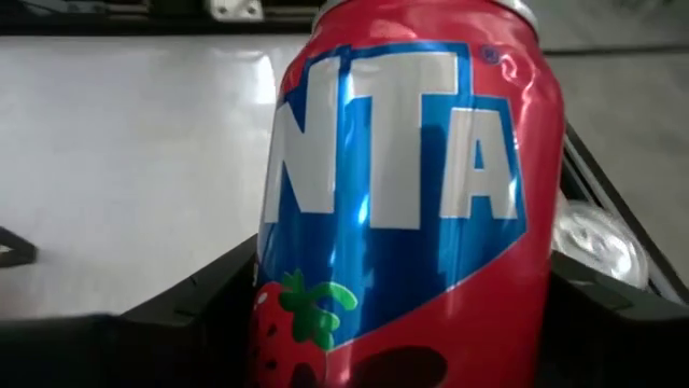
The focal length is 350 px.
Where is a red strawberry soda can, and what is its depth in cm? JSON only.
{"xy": [403, 254], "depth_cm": 5.8}
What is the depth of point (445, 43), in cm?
6.2
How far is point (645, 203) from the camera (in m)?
1.574
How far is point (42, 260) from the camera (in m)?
0.243
